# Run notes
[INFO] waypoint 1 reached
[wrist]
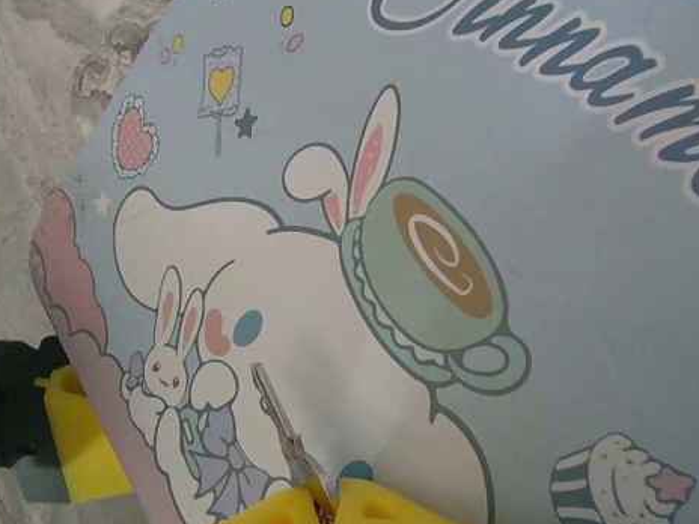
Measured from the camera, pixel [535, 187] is 9.5 cm away.
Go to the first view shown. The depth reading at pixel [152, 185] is 14.9 cm.
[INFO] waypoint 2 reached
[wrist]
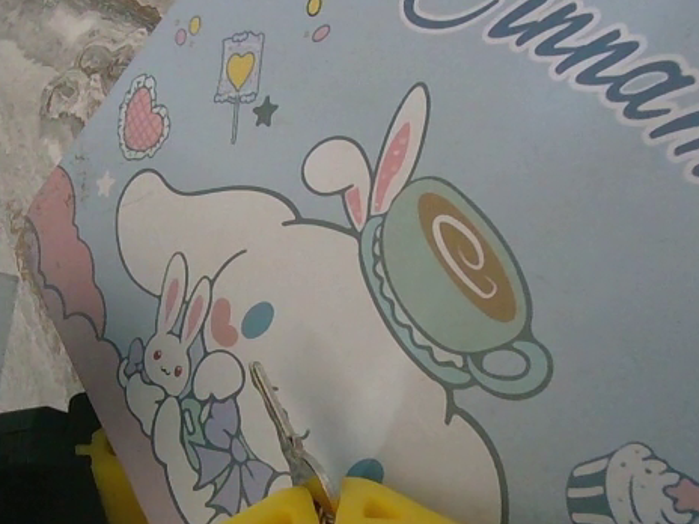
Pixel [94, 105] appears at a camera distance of 26.0 cm.
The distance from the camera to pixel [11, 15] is 30.5 cm.
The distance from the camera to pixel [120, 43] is 25.8 cm.
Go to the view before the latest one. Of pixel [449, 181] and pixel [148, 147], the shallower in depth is pixel [449, 181].
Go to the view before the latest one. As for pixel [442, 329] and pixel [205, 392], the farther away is pixel [205, 392].
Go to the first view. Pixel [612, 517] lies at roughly 7.8 cm from the camera.
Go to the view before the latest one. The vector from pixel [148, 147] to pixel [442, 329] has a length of 9.6 cm.
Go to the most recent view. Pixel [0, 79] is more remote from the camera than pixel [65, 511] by 16.4 cm.
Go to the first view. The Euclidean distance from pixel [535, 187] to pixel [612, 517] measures 4.9 cm.
